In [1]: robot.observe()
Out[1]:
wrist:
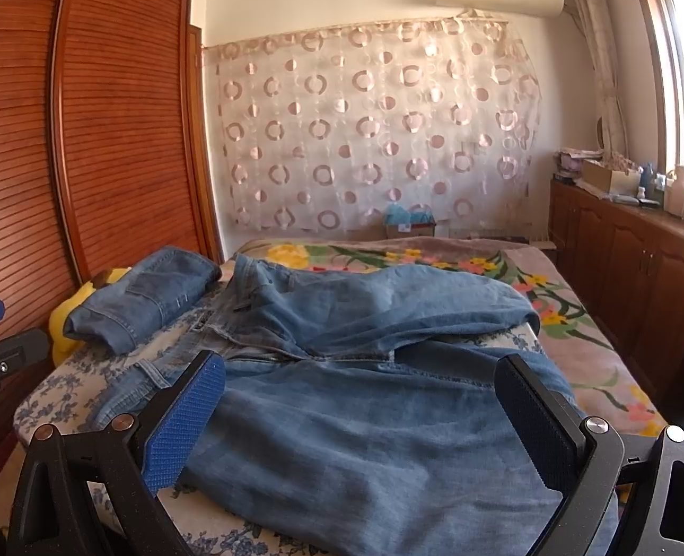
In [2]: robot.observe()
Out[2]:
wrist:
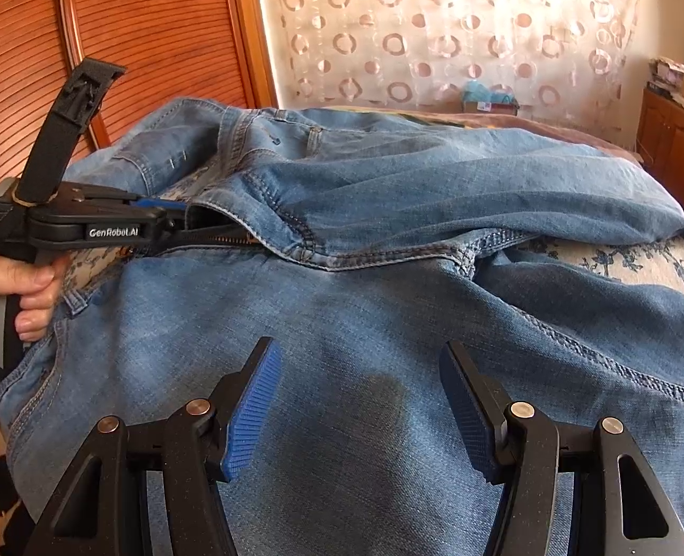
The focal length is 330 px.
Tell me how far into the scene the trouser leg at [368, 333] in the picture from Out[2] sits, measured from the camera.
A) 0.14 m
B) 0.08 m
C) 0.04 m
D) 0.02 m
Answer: A
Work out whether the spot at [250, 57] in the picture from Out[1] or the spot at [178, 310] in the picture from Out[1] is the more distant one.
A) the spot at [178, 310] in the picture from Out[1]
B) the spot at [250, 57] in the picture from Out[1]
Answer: B
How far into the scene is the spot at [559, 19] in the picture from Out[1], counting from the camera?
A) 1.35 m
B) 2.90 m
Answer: A
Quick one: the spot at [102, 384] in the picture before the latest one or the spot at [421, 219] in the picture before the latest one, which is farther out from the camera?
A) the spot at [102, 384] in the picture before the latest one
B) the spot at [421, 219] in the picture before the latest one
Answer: B
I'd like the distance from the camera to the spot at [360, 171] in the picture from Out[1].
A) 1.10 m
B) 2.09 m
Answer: B
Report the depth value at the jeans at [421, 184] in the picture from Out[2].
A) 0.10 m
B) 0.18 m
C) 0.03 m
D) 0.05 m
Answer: B
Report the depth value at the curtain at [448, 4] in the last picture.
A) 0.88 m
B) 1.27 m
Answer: B
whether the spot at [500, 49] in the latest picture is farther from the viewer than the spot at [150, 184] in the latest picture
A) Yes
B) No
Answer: A
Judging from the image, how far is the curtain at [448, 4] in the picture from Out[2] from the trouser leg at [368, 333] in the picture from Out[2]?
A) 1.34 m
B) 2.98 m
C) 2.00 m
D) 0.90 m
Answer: C
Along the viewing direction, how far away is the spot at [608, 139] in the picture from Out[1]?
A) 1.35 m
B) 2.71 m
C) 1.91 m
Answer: A
